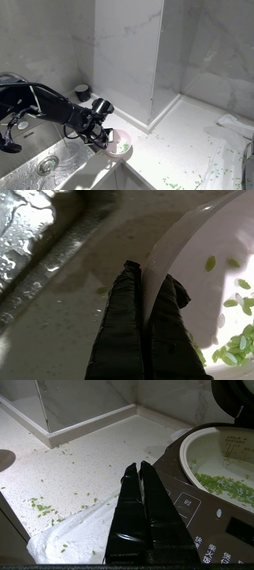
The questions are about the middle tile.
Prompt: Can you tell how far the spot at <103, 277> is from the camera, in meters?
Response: 0.188 m

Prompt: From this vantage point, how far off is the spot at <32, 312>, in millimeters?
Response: 188 mm

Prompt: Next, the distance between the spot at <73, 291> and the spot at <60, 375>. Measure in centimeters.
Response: 6.6 cm

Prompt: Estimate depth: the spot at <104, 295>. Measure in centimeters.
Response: 19.1 cm

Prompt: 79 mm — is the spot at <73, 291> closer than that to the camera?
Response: No

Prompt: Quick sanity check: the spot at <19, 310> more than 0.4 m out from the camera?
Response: No

